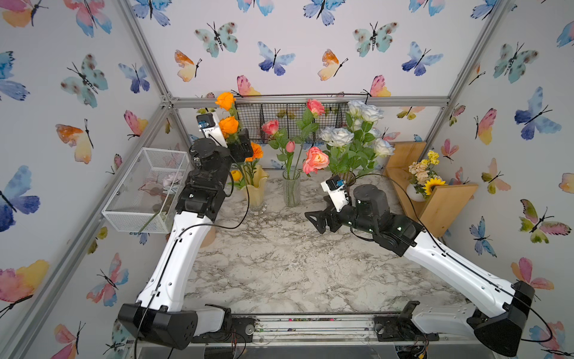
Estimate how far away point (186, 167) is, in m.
0.446
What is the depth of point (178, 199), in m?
0.475
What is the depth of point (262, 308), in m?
0.804
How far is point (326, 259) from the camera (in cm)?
91.6
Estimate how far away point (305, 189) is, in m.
1.147
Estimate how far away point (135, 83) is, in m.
0.802
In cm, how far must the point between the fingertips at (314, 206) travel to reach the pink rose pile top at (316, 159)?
14.2
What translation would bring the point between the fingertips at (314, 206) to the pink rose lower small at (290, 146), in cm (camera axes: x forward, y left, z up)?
18.0, 8.0, 21.8
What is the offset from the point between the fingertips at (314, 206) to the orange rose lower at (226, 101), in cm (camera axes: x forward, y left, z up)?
13.5, 31.4, 37.6
